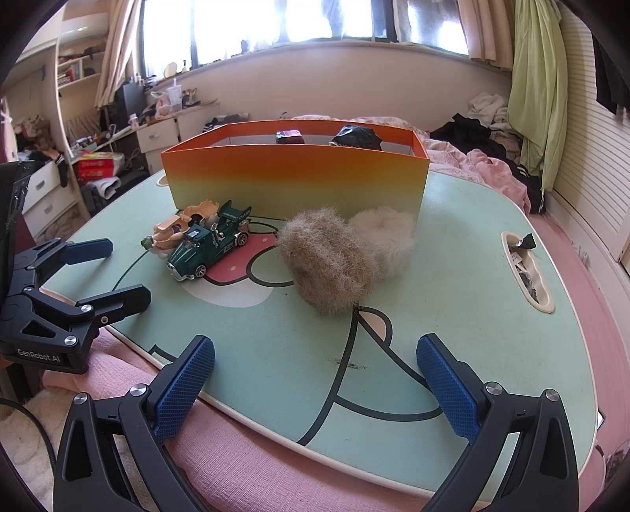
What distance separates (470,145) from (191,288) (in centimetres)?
115.1

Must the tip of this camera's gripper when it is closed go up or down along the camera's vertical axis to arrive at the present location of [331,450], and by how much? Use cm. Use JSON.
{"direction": "down", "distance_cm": 3.9}

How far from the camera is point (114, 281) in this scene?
15.4 cm

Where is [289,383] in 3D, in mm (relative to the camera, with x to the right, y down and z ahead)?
(-11, 54, 105)

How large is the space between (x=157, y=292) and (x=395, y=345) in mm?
158

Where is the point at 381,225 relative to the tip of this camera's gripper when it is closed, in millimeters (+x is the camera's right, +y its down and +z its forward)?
(42, -64, 22)

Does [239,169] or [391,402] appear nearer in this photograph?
[391,402]

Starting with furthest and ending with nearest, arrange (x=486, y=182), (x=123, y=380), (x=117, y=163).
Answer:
(x=117, y=163), (x=486, y=182), (x=123, y=380)

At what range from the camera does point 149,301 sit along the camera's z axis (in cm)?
13.5

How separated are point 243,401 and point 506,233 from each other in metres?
0.274

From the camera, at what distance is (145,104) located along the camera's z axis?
125.0 centimetres

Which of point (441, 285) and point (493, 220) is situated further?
point (493, 220)

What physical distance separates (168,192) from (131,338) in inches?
8.98

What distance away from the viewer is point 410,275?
0.157 metres

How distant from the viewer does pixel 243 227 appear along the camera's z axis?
177 mm

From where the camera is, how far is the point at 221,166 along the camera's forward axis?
181mm

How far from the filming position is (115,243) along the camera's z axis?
0.640ft

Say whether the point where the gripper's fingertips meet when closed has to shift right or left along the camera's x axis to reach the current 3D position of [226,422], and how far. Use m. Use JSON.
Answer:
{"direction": "left", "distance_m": 0.040}

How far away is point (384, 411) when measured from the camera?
0.093 meters

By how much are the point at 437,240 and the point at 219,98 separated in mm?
1665

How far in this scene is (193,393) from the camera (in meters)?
0.082

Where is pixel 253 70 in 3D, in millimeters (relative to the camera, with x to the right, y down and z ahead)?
(-367, -1186, 1073)

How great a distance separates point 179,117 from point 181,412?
1.463m

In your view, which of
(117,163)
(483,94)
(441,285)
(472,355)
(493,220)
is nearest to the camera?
(472,355)

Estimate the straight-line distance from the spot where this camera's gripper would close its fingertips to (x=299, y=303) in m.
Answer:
0.022

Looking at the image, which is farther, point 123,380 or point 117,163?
point 117,163

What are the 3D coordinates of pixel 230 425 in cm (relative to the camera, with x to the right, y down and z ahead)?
(-3.7, 6.9, 8.7)
